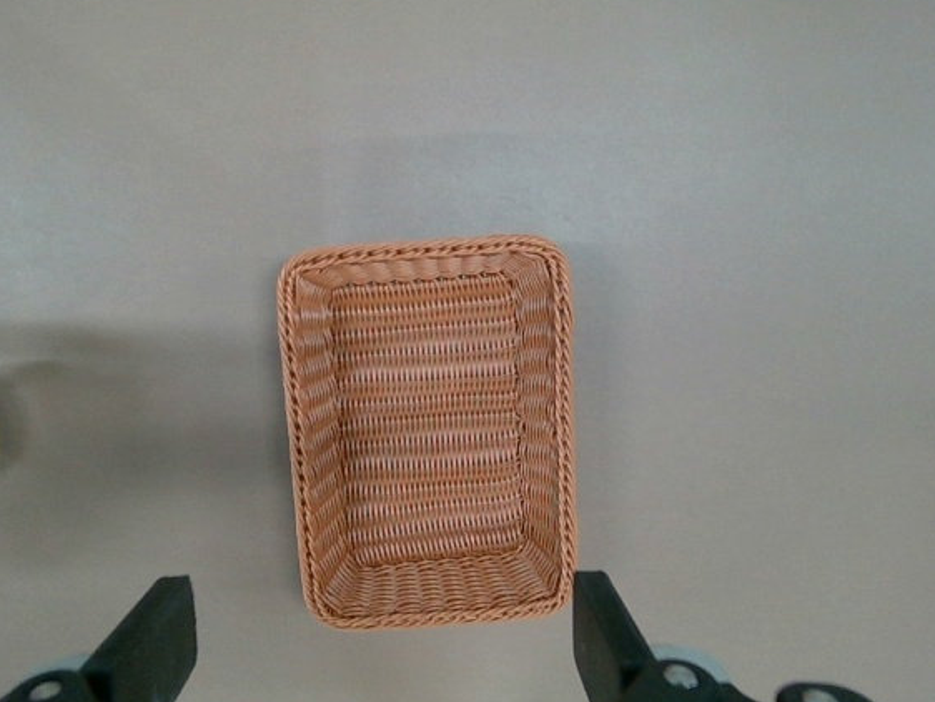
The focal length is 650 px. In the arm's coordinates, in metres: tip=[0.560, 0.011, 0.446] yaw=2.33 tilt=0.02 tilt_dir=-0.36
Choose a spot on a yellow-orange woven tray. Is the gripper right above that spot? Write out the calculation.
Yellow-orange woven tray: pixel (428, 348)
Where the gripper would land: (417, 356)
Error right in the picture ≈ 0.010 m
Error up in the picture ≈ 0.007 m
Picture right, in the arm's axes = (cos(yaw), sin(yaw)) = (cos(2.33), sin(2.33)) = (-0.688, 0.725)
Picture up, in the arm's axes = (-sin(yaw), cos(yaw)) = (-0.725, -0.688)
Move = error right × picture right + error up × picture up = 0.010 × (-0.688, 0.725) + 0.007 × (-0.725, -0.688) = (-0.012, 0.002) m
Goal = tip + move = (0.560, 0.011) + (-0.012, 0.002) = (0.548, 0.013) m
Length of the move = √((-0.012)² + 0.002²) = 0.012 m
Lined up (within 0.02 m)? 0.012 < 0.02, so yes
